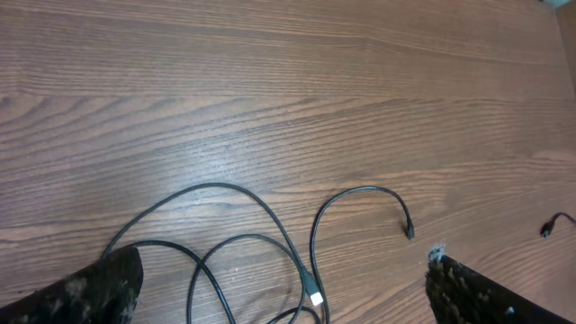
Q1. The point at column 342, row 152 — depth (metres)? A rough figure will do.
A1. 0.42 m

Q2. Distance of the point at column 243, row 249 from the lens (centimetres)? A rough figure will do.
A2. 34 cm

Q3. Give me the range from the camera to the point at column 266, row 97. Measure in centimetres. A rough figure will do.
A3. 38 cm

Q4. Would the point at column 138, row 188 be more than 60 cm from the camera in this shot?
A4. no

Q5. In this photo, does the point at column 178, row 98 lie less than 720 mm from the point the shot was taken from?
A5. yes

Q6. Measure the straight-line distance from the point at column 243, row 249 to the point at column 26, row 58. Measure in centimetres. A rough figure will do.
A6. 29 cm

